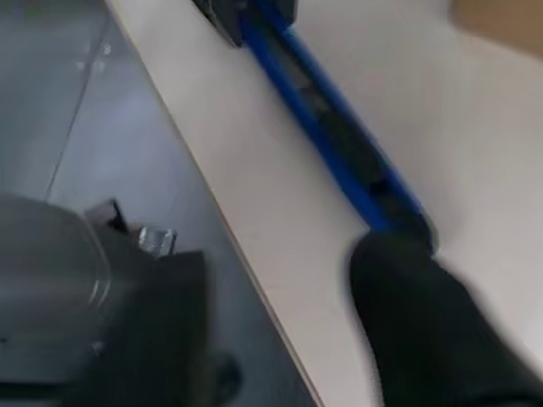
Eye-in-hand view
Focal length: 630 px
### Estimate the camera's range to the point at [465, 329]. Round it. Answer in a sentence.
In camera coordinates, the point at [465, 329] has a depth of 7 centimeters.

### Calculate the distance from the point at [297, 303] to the point at [194, 279]. Round it. Answer in a sentence.
The point at [297, 303] and the point at [194, 279] sit about 10 centimeters from each other.

### how far between the point at [268, 276] and the point at [84, 266]
Round it. Answer in a sentence.
The straight-line distance between the point at [268, 276] and the point at [84, 266] is 27 centimeters.

### Looking at this photo, what's the depth of the point at [370, 12]? Round it. Answer in a sentence.
From the viewpoint of this photo, the point at [370, 12] is 22 centimeters away.

